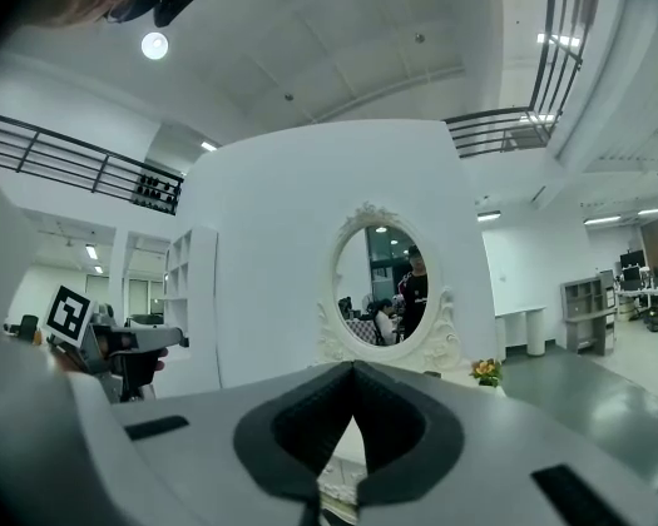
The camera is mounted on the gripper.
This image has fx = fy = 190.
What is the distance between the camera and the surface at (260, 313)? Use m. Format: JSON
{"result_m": 1.192}

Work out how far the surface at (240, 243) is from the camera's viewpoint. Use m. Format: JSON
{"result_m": 1.452}

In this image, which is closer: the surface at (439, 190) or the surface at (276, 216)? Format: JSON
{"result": "surface at (439, 190)"}

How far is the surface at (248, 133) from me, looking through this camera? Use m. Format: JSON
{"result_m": 4.436}

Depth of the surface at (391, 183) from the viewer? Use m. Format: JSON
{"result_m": 0.829}

